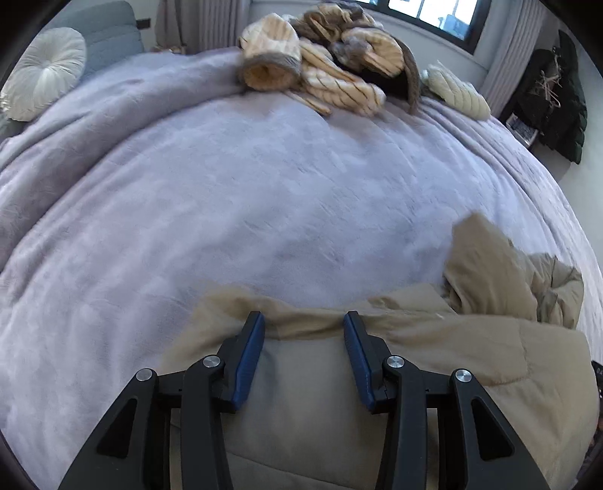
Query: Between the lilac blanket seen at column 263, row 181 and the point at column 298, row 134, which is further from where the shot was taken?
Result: point at column 298, row 134
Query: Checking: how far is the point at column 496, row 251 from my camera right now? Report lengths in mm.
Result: 125
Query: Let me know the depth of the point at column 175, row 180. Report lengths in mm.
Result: 233
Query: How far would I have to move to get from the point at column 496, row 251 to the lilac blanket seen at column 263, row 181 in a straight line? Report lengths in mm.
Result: 230
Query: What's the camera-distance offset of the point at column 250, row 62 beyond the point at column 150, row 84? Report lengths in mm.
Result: 88
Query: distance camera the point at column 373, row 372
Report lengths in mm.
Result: 70
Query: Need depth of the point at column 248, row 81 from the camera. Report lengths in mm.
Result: 383
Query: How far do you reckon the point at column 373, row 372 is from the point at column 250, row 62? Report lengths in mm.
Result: 523
